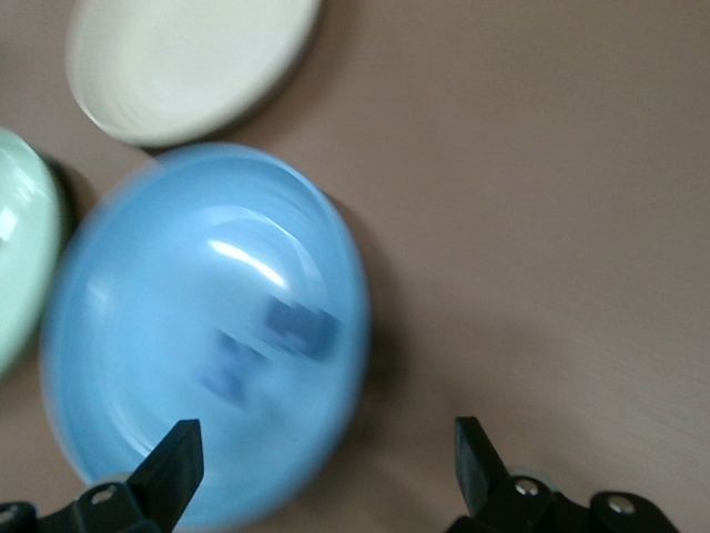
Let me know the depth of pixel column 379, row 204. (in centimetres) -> 23.4 cm
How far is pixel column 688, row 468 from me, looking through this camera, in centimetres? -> 16.7 cm
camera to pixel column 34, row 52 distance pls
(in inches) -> 14.9 in
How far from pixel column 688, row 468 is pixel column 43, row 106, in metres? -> 0.486 m
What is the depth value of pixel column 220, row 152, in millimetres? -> 248 mm
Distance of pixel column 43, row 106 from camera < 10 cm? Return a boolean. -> false
